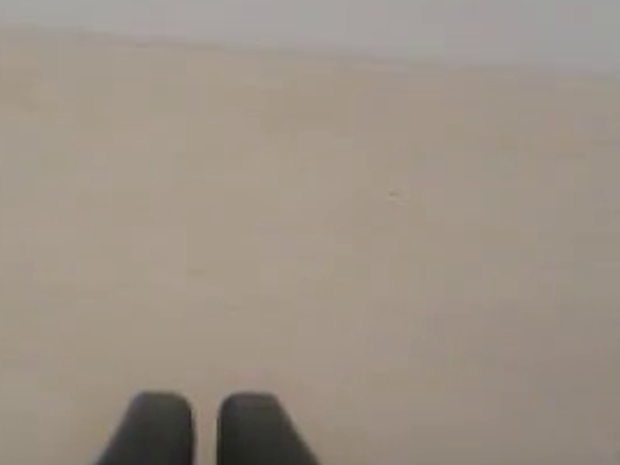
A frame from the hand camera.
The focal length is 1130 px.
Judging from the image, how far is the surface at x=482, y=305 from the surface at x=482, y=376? 0.048 metres
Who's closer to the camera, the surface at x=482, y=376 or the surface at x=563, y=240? the surface at x=482, y=376
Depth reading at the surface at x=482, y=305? 0.475 metres
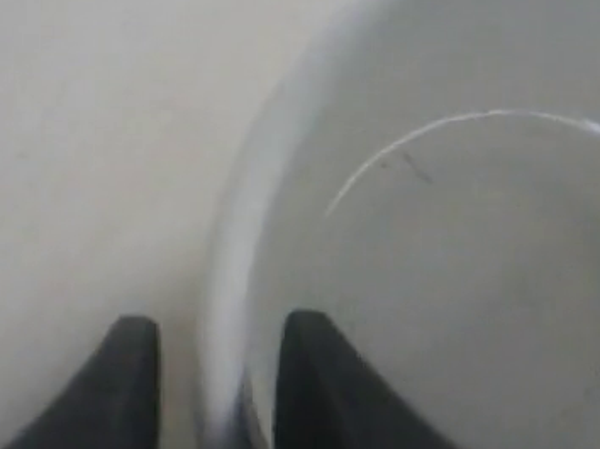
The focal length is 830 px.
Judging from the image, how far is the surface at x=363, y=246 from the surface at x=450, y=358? 0.027 metres
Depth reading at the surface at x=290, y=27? 0.162 metres
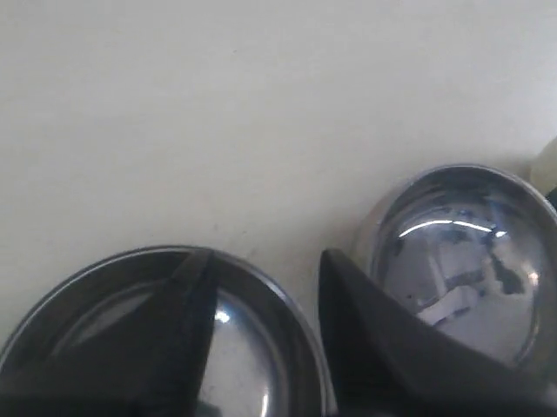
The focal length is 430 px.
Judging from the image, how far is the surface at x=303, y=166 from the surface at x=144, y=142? 0.100 metres
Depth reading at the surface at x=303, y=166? 0.280 metres
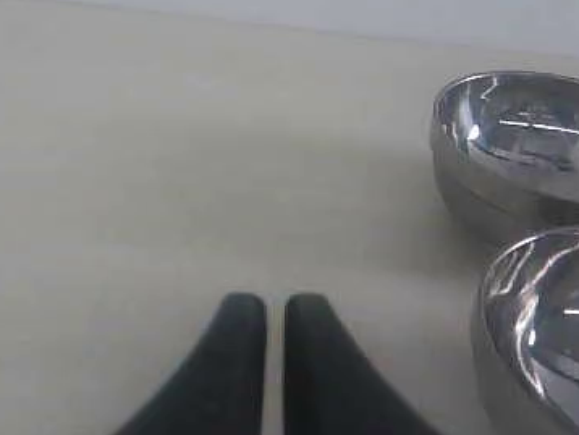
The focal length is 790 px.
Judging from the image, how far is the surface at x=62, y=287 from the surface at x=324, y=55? 0.311 metres
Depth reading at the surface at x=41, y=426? 0.324 metres
